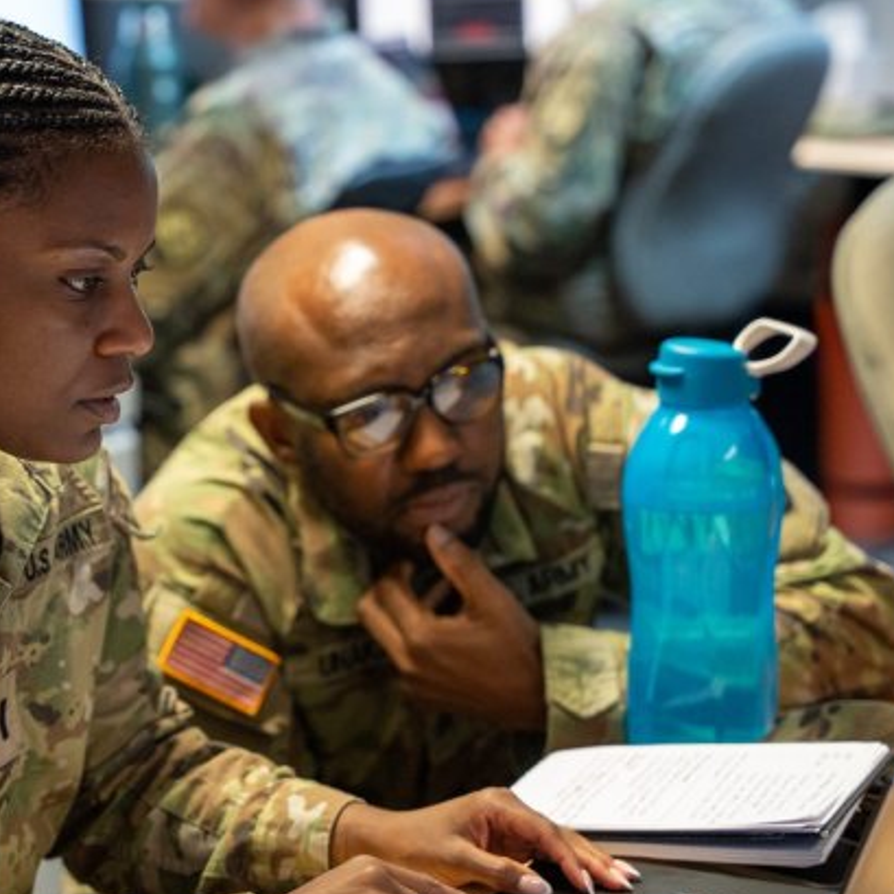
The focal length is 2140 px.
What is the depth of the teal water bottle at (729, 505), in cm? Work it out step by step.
Edge pixels: (756, 318), (713, 742)
Real size ≈ 33.8 cm
Size in the image = √((756 − 713)² + (742 − 318)²) = 426 px
Depth = focal length × real size ÷ size in the image = 2140 × 33.8 ÷ 426 = 169.8 cm
